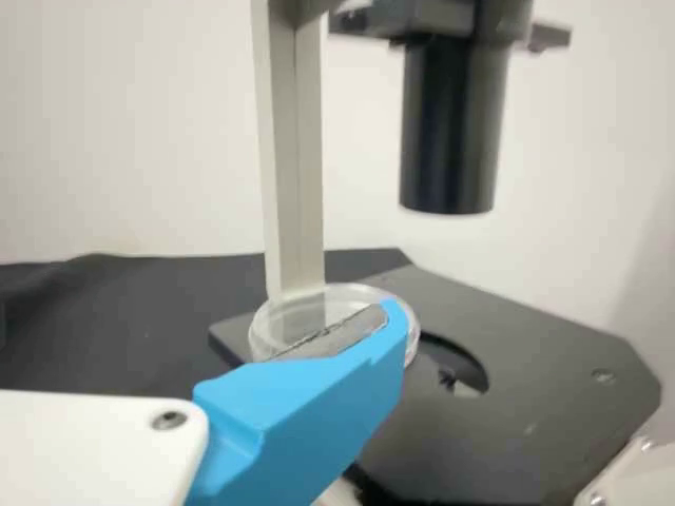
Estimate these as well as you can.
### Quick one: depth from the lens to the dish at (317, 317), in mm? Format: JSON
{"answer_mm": 287}

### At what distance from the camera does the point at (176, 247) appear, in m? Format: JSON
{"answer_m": 1.058}

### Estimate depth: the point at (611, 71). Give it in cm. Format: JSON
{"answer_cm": 84.9}

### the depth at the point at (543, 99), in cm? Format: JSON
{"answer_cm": 89.0}

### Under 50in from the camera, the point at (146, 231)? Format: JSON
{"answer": true}

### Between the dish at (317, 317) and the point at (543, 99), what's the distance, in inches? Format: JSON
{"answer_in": 31.5}

